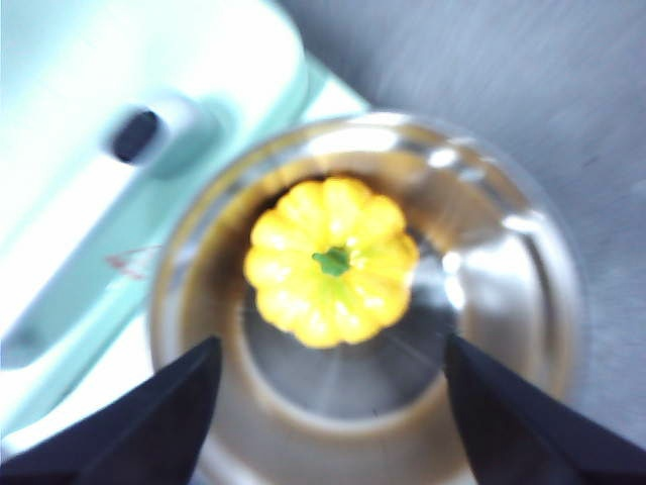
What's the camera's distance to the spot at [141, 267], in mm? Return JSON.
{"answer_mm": 214}
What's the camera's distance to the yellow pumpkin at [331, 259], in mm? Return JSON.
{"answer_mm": 188}
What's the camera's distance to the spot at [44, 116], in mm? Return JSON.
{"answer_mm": 205}
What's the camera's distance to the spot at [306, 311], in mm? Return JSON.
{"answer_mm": 193}
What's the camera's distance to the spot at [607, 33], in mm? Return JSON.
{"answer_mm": 304}
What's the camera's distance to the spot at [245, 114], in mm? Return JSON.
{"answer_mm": 203}
